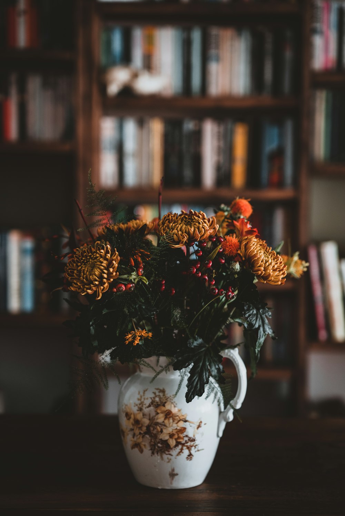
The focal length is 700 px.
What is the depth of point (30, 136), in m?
1.768
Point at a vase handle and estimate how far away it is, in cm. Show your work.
Position in the image: (240, 389)
Edge pixels: (220, 436), (237, 348)
Size in the image = √((237 - 220)² + (436 - 348)²) = 90 px
Real size ≈ 13.4 cm
Depth = focal length × real size / size in the image = 700 × 13.4 / 90 = 104.2 cm
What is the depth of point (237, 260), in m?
0.993
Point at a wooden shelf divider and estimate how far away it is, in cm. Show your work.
Position in the image: (196, 104)
Edge pixels: (103, 106), (298, 104)
Size in the image = √((298 - 103)² + (106 - 104)²) = 195 px
Real size ≈ 48.5 cm
Depth = focal length × real size / size in the image = 700 × 48.5 / 195 = 174.1 cm
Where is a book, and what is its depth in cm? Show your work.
Position in the image: (317, 292)
Edge pixels: (312, 244), (323, 341)
Size in the image = √((323 - 312)² + (341 - 244)²) = 98 px
Real size ≈ 24.4 cm
Depth = focal length × real size / size in the image = 700 × 24.4 / 98 = 174.3 cm
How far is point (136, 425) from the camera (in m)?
1.007
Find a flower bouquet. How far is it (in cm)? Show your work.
Position in the image: (171, 325)
Edge pixels: (161, 195), (171, 486)
Size in the image = √((171 - 161)² + (486 - 195)²) = 291 px
Real size ≈ 41.7 cm
Depth = focal length × real size / size in the image = 700 × 41.7 / 291 = 100.3 cm
